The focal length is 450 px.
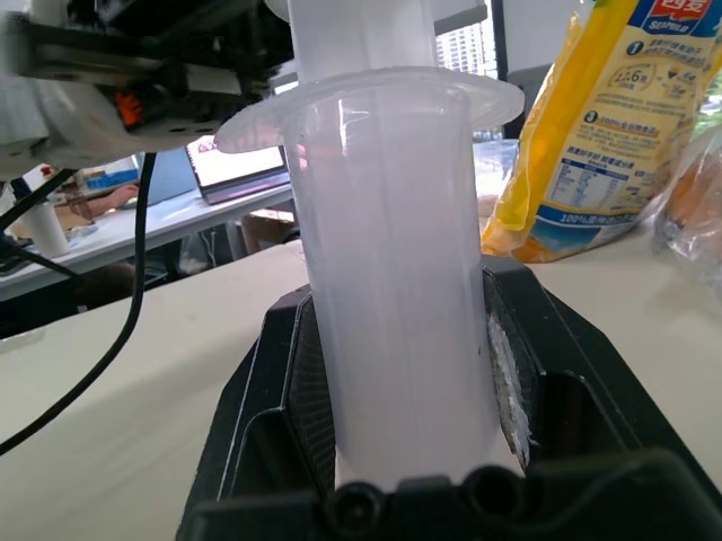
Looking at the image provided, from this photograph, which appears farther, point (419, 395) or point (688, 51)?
point (688, 51)

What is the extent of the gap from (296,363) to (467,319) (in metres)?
0.032

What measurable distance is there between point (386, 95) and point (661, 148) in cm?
36.6

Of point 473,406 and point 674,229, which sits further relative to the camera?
point 674,229

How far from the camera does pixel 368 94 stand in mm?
73

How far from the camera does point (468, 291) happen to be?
0.264 feet

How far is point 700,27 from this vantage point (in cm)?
29.2

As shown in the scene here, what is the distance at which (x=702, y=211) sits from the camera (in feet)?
1.126

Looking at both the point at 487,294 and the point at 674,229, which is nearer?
the point at 487,294

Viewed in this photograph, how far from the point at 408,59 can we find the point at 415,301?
0.143 ft

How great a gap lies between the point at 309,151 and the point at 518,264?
0.044 m

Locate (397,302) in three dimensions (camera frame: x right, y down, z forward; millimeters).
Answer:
(7, 6, 77)

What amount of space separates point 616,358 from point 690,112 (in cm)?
37.6

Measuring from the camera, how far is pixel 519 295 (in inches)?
2.91

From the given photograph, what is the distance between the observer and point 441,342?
7.9 cm

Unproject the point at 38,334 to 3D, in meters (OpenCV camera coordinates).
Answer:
(-0.379, 0.078, 0.529)

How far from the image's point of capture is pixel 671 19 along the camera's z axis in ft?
0.951

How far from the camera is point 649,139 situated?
1.115 feet

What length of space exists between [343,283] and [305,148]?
2.5 centimetres

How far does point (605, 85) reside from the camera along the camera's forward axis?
326mm

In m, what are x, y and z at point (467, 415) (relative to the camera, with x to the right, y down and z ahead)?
(0.021, 0.027, 0.082)
